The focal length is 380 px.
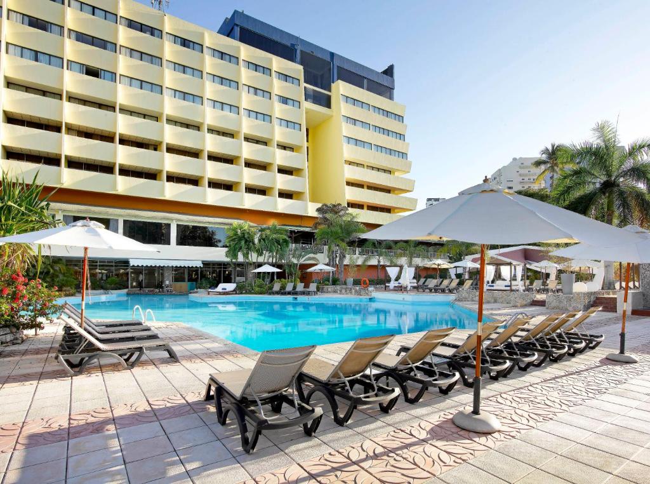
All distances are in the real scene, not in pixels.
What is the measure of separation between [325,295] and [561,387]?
67.0 feet

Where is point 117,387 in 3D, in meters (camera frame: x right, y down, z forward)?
(-2.78, 1.95, 5.05)

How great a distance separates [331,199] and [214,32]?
62.9 ft

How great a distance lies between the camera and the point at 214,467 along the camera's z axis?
3.04 metres

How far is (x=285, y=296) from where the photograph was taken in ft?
79.3

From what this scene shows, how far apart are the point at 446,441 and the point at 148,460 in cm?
265

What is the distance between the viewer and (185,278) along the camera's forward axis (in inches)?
1232

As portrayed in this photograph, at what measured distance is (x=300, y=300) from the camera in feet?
76.7

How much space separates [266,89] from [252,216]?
470 inches

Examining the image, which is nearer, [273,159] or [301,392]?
[301,392]

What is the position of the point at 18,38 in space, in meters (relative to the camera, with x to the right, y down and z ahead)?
(-20.09, -13.32, 24.66)

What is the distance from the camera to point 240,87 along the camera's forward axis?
3356cm

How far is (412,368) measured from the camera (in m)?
5.04

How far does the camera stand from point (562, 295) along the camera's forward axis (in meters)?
15.1

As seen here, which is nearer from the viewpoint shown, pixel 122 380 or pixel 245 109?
pixel 122 380

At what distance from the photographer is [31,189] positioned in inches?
332

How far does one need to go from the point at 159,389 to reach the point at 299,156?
110 ft

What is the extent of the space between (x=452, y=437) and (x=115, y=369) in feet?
16.7

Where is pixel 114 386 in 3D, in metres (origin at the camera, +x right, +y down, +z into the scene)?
(-2.85, 1.96, 5.11)

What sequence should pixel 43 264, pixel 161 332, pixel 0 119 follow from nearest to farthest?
pixel 161 332
pixel 43 264
pixel 0 119

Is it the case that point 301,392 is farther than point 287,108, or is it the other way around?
point 287,108

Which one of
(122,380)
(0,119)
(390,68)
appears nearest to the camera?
(122,380)

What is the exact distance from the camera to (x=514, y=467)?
3088mm
